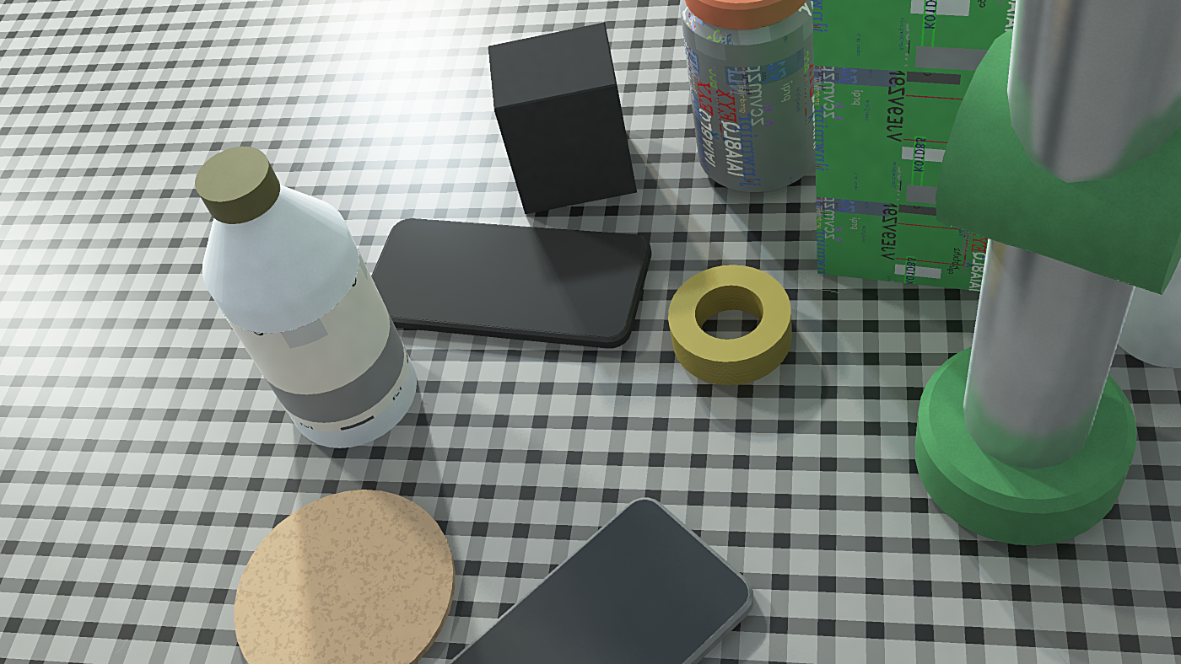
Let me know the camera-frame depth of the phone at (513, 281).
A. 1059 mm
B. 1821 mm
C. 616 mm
C

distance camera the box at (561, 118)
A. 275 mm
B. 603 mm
B

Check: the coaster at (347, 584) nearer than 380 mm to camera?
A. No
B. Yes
A

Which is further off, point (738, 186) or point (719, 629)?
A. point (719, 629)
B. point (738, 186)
B

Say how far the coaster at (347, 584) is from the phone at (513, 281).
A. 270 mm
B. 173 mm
B

